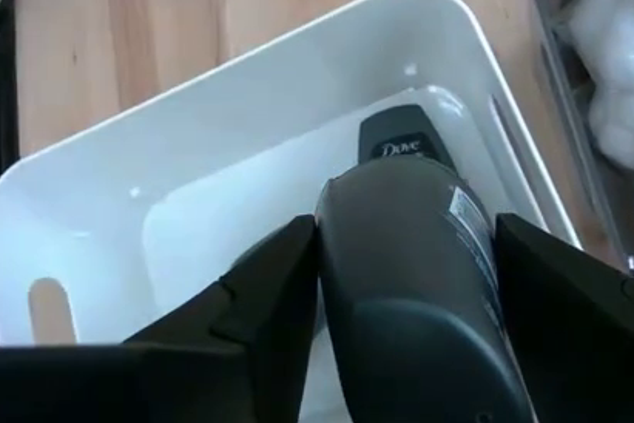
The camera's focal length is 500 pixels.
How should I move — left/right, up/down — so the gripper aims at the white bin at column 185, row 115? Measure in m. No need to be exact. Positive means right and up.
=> -0.08, 0.00
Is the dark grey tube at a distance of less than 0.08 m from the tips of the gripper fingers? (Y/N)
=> Y
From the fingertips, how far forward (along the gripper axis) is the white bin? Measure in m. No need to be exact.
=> 0.09
